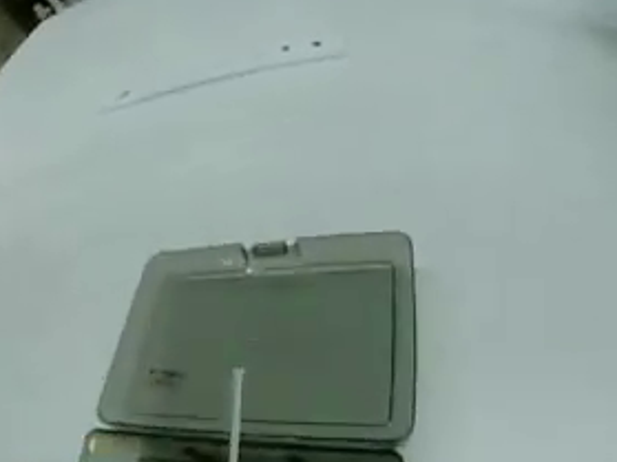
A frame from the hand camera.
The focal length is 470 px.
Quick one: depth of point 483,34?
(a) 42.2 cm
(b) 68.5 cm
a
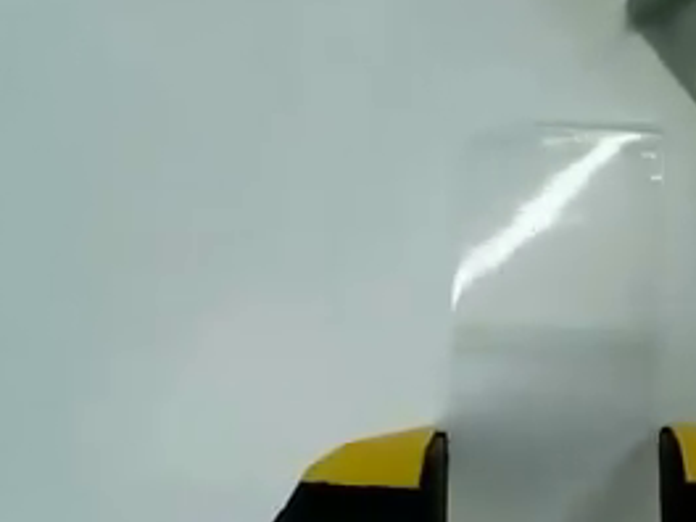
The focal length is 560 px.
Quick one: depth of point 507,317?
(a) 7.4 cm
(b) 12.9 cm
b
